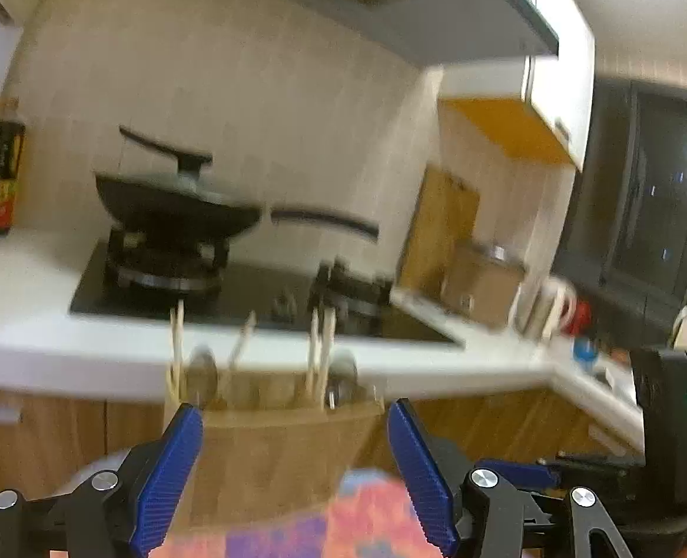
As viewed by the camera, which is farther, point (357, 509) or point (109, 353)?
point (357, 509)

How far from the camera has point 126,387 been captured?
0.310 m

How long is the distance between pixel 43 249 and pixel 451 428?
2.993 feet

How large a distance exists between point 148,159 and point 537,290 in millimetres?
1277

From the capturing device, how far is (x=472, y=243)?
3.624ft

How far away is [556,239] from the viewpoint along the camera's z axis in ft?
4.877

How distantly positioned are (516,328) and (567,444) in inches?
18.11

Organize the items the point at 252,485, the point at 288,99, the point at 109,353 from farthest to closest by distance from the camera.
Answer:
the point at 288,99, the point at 109,353, the point at 252,485

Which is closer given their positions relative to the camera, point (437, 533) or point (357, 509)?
point (437, 533)

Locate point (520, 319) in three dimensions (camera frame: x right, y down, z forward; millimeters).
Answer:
(630, 128, 1171)

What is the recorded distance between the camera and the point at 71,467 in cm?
30.4

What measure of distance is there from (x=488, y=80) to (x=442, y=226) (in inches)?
22.08

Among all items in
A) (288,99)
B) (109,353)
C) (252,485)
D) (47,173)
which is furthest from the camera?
(288,99)

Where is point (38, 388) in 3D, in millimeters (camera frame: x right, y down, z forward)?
(-305, 103, 255)

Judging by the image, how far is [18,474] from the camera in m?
0.261

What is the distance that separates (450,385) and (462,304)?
0.506 meters

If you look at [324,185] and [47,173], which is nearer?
[47,173]

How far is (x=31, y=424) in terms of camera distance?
26.5 centimetres

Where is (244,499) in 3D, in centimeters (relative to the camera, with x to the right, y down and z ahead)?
(-8.1, 18.8, 25.9)

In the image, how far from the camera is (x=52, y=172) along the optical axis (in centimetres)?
62.2

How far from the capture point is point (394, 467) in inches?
25.43

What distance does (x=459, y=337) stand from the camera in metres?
0.845

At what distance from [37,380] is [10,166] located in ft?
1.820
